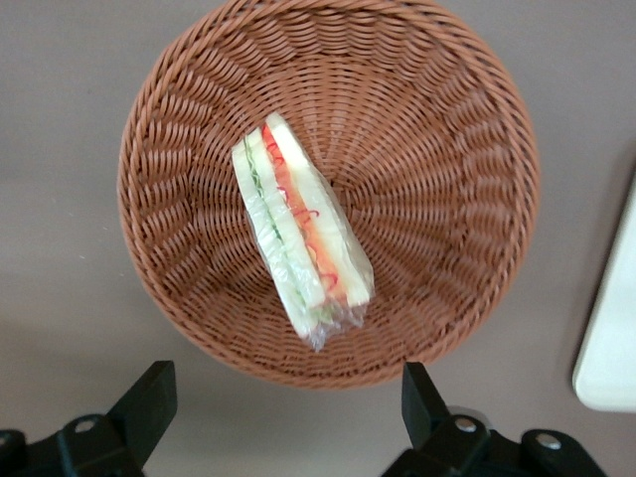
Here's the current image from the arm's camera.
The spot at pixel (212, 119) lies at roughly 29.1 centimeters from the camera.
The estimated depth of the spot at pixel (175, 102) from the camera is 26.0 centimeters.
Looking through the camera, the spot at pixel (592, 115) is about 29.9 centimeters away.
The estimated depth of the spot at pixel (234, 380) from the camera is 37.8 centimeters.
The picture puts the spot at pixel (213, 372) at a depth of 37.5 centimeters.
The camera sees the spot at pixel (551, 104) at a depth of 29.7 centimeters.
